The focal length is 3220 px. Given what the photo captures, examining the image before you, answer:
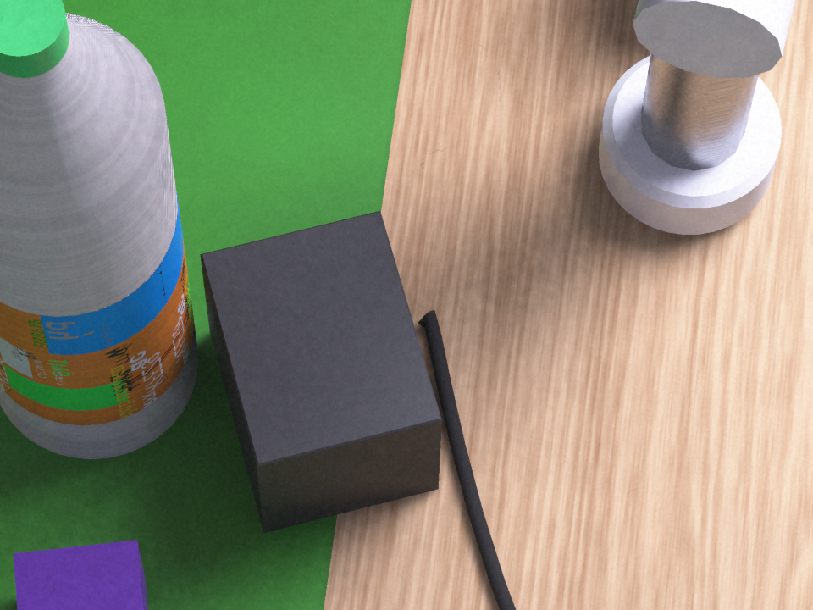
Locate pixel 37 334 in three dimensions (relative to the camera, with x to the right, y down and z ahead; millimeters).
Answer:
(-141, 11, 1228)

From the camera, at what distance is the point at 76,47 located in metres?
1.11

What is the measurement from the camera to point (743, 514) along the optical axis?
134.4cm

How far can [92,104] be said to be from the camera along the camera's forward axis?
1.12 meters

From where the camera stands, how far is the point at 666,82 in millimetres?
1309

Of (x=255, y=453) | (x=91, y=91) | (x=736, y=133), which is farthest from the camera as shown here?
(x=736, y=133)

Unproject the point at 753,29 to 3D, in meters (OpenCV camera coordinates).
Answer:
(0.132, -0.105, 1.223)

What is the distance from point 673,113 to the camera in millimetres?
1327

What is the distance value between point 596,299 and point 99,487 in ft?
0.75

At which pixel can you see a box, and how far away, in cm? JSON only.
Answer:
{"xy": [323, 371], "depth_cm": 127.9}

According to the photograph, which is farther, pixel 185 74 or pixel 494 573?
pixel 185 74

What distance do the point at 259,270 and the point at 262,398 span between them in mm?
55

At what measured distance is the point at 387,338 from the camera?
50.59 inches

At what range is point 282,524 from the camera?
133.5 centimetres

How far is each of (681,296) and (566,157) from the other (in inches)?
3.22

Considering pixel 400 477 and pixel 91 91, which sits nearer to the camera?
pixel 91 91

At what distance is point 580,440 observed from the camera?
1.36 metres

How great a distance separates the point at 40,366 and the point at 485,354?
0.687ft
